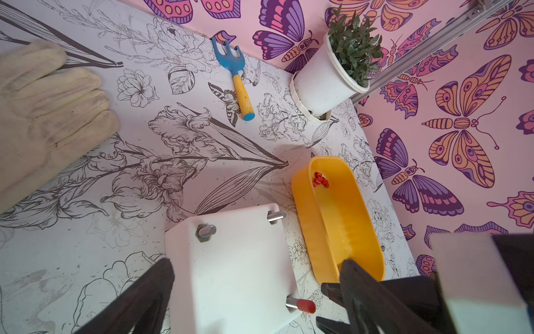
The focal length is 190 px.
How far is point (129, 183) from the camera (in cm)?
24.0
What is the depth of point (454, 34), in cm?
56.4
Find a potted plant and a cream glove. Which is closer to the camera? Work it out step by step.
Potted plant: pixel (332, 77), depth ≈ 43.9 cm
Cream glove: pixel (56, 117), depth ≈ 21.4 cm
Comparison: 21.4 < 43.9
Answer: cream glove
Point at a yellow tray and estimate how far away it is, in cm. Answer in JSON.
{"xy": [338, 231], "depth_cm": 44.0}
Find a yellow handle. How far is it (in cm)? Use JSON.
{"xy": [245, 106], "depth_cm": 37.9}
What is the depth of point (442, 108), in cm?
59.6
